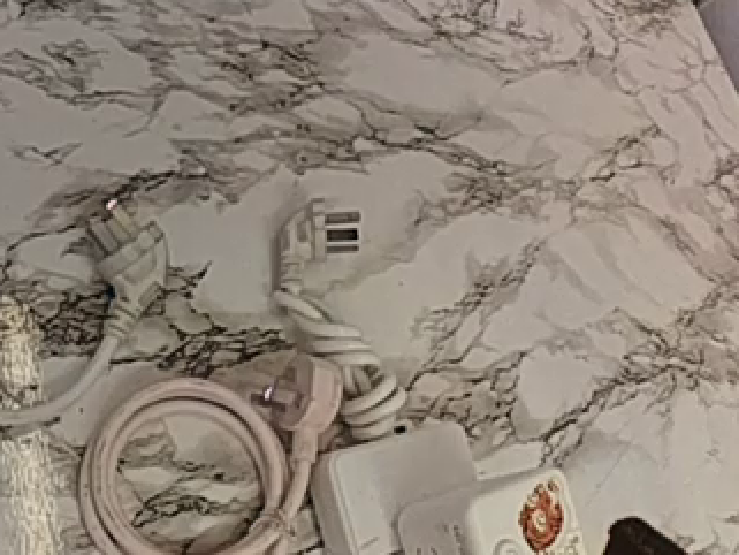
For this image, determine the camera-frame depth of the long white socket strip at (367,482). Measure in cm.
33 cm
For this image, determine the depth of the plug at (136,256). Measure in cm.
34 cm
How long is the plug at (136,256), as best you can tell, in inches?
2 in
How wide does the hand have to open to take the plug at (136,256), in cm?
3 cm
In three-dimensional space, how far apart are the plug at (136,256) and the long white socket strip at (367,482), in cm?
15 cm
